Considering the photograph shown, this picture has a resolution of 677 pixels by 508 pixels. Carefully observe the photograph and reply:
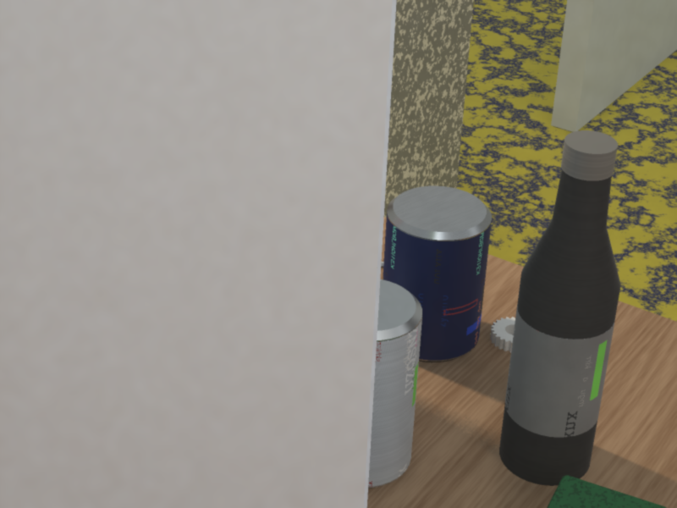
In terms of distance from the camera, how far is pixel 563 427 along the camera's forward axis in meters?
0.81

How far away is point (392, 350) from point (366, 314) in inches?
8.32

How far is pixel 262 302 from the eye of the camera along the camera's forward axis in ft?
1.80

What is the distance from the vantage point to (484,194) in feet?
8.90

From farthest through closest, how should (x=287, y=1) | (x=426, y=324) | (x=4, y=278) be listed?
1. (x=426, y=324)
2. (x=4, y=278)
3. (x=287, y=1)

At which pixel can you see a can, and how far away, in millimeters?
(440,264), 899 millimeters

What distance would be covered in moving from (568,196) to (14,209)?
1.167 feet

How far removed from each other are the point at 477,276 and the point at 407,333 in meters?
0.16

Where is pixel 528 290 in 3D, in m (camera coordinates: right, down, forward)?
(0.114, 0.022, 0.781)

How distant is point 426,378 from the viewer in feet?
3.06

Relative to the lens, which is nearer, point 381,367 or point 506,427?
point 381,367

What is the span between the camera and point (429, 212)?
35.93 inches

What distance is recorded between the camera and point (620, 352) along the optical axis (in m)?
0.97

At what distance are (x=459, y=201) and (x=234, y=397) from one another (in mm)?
392

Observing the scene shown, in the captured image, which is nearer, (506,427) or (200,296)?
(200,296)

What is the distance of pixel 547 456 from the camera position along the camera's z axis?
826 mm

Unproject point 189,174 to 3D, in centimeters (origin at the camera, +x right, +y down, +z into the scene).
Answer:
(-5.9, -3.1, 51.2)

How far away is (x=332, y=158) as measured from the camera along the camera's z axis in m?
0.52
